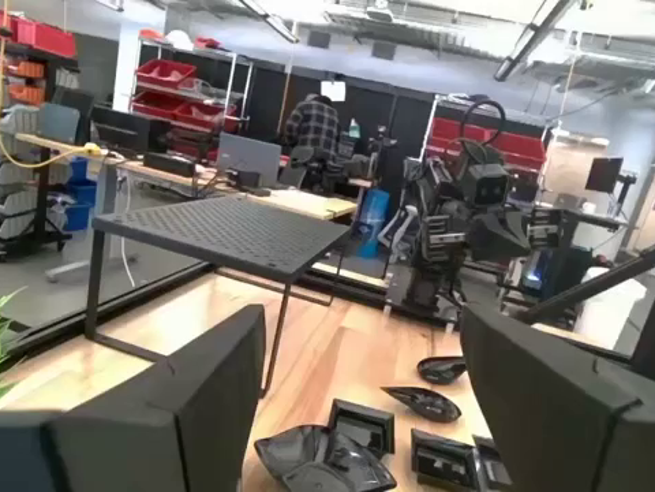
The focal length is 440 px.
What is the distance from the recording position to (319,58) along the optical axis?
173.28 inches

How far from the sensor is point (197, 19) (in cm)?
437.2

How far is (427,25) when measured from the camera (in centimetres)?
419.9

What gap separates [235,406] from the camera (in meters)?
0.082

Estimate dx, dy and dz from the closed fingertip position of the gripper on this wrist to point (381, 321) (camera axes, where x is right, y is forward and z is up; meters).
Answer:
(0.078, 0.610, -0.103)

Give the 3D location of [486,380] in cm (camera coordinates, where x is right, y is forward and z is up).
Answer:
(3.3, 9.2, -2.8)

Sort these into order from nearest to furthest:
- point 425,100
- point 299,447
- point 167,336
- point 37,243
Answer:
1. point 299,447
2. point 167,336
3. point 37,243
4. point 425,100

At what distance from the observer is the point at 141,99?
12.546ft

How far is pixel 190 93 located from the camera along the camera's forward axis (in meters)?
3.768

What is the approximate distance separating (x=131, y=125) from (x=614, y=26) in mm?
4008

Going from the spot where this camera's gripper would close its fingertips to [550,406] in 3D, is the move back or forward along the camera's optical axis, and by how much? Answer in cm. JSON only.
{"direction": "back", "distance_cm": 3.8}

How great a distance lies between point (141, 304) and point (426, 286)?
17.80 inches

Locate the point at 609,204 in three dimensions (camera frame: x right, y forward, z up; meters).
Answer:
(2.322, 3.621, 0.343)

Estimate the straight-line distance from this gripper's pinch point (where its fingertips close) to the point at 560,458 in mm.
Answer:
50

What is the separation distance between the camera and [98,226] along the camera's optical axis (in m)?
0.450

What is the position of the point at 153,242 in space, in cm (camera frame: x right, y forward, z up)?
(-17.3, 43.9, 0.3)

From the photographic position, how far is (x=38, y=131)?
2.403 meters

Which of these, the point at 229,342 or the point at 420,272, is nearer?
the point at 229,342

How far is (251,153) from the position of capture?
2.220 meters

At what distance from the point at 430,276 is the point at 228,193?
1424mm

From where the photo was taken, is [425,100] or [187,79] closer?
[187,79]

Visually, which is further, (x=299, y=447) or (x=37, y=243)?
(x=37, y=243)

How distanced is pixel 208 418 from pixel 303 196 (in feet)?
7.567

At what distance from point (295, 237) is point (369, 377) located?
7.63 inches

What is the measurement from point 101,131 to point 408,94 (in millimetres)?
2841

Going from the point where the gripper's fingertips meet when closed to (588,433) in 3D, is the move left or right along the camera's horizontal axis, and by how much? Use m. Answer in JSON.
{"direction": "right", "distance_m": 0.028}

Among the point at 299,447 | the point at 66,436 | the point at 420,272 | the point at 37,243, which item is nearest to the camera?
the point at 66,436
